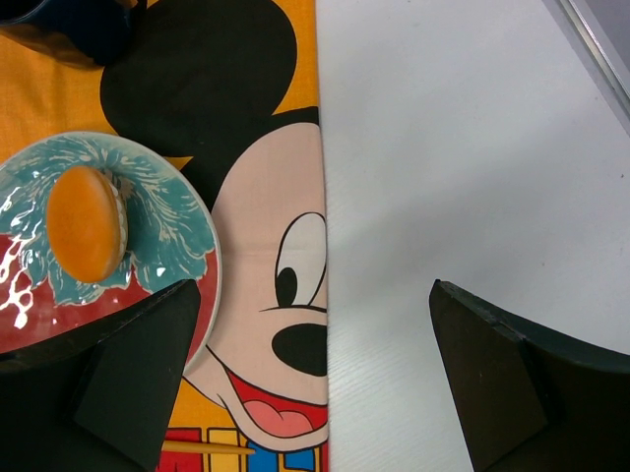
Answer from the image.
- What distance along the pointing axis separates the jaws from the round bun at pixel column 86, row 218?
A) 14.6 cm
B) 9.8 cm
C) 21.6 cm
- B)
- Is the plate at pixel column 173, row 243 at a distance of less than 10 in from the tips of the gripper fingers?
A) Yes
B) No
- A)
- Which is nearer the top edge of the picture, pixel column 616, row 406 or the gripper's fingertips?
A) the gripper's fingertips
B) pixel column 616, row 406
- A)
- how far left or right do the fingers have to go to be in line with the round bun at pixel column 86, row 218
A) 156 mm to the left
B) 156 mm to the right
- A)
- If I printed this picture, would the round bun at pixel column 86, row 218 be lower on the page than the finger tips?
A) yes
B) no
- B)
